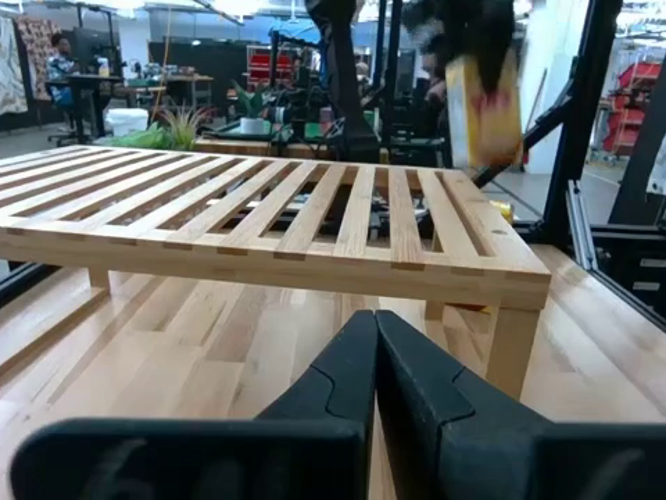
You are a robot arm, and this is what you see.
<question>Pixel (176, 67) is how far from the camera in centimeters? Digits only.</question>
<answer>432.0</answer>
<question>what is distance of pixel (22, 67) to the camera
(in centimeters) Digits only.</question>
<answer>423.9</answer>
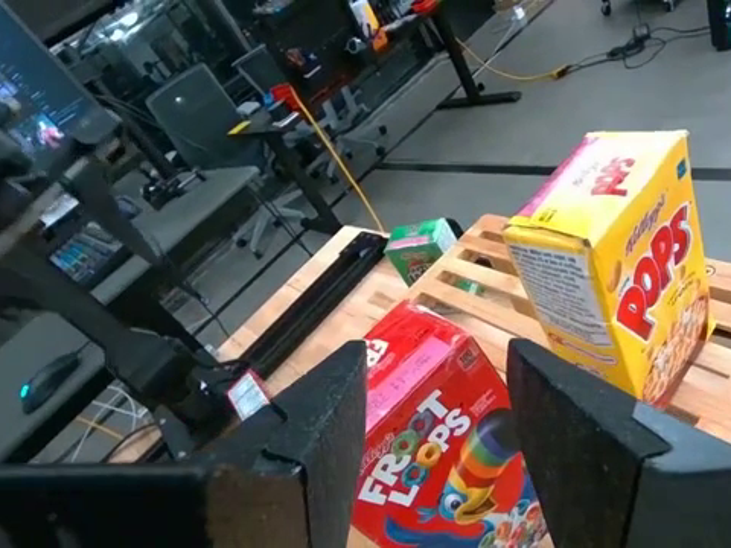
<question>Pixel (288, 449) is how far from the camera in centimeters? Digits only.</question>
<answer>6.1</answer>
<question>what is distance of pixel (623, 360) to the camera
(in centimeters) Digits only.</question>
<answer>19.8</answer>
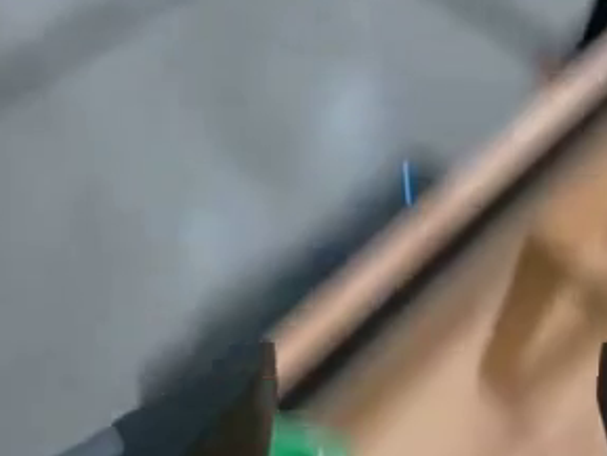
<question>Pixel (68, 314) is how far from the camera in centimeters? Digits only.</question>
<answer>126.5</answer>
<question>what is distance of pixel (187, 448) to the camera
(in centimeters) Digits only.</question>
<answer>7.0</answer>
